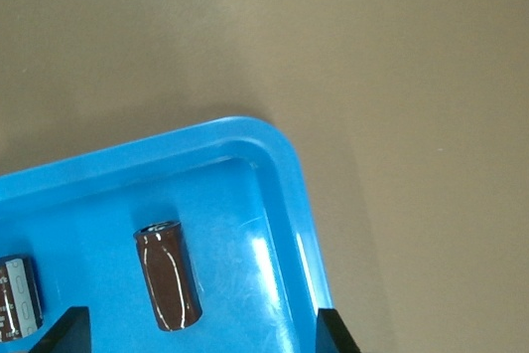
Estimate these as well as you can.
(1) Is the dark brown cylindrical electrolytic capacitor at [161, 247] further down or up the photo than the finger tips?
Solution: up
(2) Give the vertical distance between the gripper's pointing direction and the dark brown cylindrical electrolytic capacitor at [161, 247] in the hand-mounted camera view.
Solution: 20 millimetres up
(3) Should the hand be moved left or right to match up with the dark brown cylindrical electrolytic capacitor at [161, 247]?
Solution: left
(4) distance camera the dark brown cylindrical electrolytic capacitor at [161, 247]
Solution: 225 millimetres
